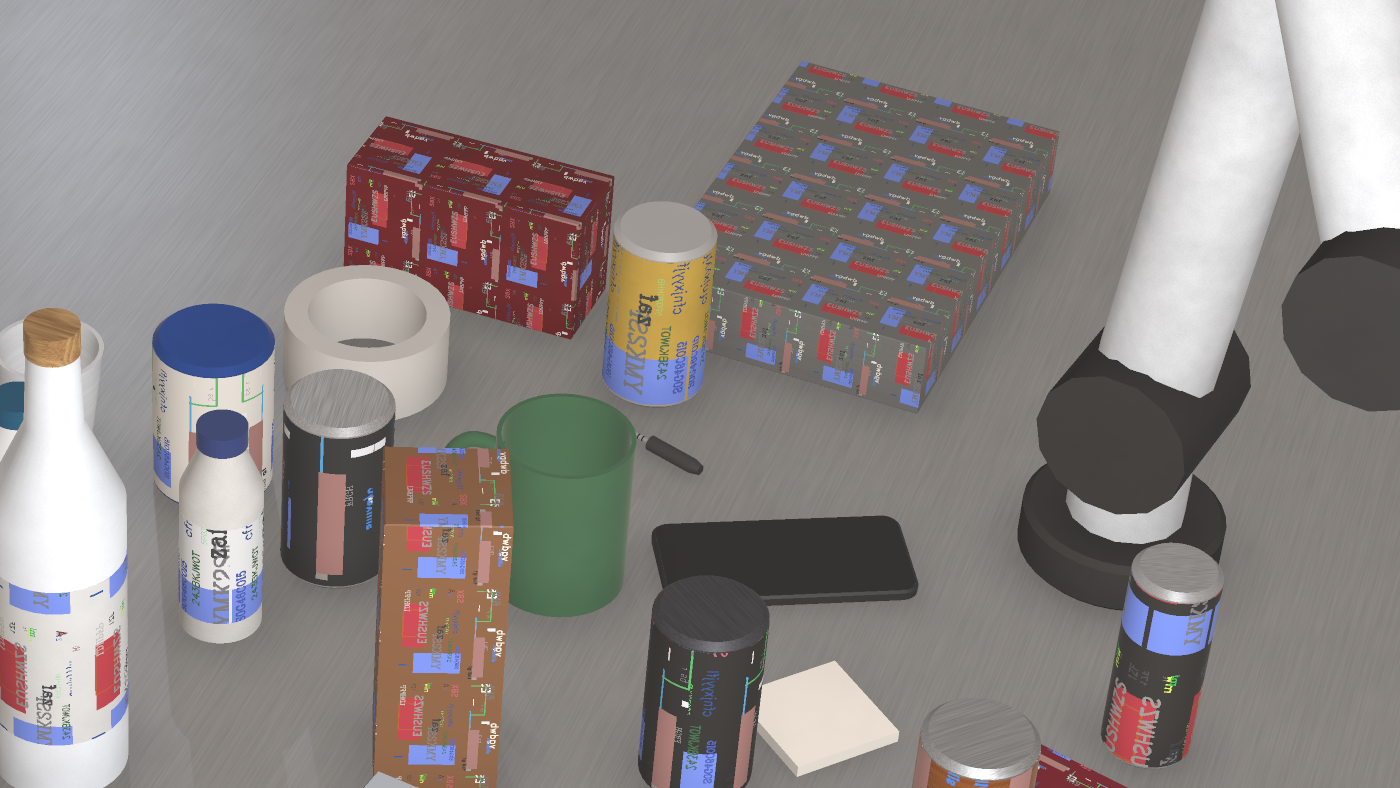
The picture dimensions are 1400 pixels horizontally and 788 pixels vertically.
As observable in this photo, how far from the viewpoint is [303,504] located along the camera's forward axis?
2346mm

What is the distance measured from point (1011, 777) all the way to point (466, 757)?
317mm

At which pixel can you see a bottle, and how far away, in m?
[221,533], 2.284 m

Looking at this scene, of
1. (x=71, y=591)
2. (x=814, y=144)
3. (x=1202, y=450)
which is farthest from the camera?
(x=814, y=144)

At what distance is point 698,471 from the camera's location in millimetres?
2495

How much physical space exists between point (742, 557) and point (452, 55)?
60.5cm

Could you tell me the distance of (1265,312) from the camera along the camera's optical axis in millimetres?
2697

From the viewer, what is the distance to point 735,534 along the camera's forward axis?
8.014 ft

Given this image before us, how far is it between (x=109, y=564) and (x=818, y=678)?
446 millimetres

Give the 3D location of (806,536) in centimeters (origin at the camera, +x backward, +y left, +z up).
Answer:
(-244.7, -6.6, -8.8)

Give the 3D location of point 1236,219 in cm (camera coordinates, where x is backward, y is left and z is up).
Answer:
(-227.0, -30.8, 10.0)

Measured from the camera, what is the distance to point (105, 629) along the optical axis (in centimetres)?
216.0

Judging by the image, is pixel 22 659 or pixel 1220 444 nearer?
pixel 22 659

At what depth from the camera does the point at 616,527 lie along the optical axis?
92.83 inches

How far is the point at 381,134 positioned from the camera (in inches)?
103.08

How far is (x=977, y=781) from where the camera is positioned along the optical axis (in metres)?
2.116

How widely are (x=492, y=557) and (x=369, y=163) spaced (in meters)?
0.519

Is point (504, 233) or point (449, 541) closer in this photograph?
point (449, 541)
